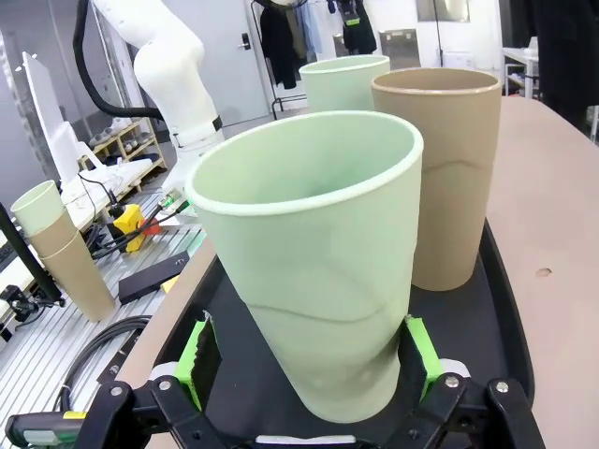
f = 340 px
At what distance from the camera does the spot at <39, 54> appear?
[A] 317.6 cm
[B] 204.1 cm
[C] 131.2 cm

B

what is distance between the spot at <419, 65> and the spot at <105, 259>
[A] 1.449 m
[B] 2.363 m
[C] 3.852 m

C

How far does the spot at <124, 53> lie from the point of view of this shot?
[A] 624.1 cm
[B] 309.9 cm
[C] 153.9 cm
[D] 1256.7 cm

B

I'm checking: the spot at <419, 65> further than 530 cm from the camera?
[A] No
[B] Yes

A

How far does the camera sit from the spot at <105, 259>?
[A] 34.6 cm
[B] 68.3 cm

B

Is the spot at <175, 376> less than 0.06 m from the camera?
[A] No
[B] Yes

A

